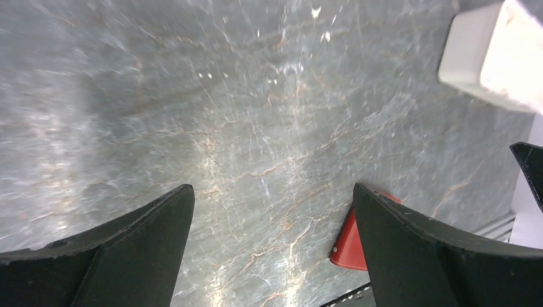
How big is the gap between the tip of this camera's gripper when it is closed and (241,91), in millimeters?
118

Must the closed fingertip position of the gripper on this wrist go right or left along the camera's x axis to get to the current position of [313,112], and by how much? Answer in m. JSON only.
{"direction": "right", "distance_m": 0.040}

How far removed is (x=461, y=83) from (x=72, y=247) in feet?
1.420

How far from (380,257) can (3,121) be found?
0.222 m

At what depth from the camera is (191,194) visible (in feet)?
0.472

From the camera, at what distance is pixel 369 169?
348 mm

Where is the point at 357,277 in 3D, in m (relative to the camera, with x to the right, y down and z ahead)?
(0.116, 0.176, 0.392)

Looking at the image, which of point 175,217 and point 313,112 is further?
point 313,112

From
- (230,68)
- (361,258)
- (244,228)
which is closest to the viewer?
(230,68)

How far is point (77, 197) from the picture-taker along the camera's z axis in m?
0.195

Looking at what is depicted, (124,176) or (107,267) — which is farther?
(124,176)

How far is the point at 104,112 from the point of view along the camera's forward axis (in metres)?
0.191

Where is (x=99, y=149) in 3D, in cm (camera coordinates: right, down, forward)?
(-12.5, -0.4, 19.5)

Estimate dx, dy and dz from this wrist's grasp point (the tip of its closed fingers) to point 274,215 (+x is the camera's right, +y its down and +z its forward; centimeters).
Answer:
(0.0, 4.5, 13.9)

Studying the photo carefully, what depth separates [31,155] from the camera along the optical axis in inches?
6.94

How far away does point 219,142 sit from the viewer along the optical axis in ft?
0.783

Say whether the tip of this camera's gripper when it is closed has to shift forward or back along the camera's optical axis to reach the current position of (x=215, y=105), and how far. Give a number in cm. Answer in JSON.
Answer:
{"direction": "forward", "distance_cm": 8.0}

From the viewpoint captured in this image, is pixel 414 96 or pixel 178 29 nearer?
pixel 178 29

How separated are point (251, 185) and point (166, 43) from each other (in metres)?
0.140

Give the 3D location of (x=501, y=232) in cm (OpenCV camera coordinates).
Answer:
(53.3, 18.5, 64.9)

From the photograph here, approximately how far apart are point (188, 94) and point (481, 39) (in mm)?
343

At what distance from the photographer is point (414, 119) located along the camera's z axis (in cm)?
37.1

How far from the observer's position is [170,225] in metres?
0.115

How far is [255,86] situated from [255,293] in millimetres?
220

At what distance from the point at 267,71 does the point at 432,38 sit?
24.3cm

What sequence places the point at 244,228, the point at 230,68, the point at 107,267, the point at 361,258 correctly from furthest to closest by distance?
the point at 361,258, the point at 244,228, the point at 230,68, the point at 107,267

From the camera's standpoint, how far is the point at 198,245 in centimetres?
25.2
